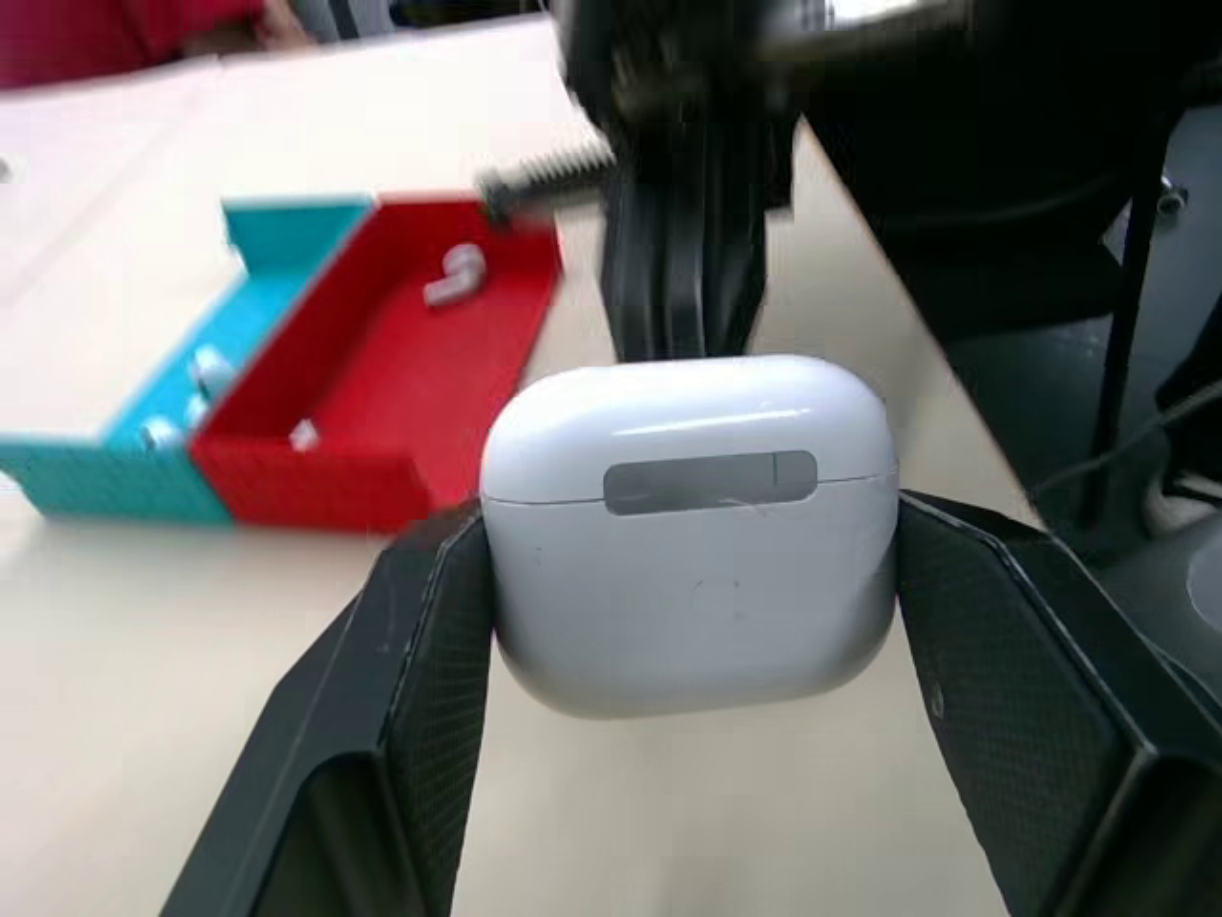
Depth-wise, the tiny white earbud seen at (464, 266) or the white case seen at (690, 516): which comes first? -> The white case
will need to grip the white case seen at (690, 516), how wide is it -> 1.9 inches
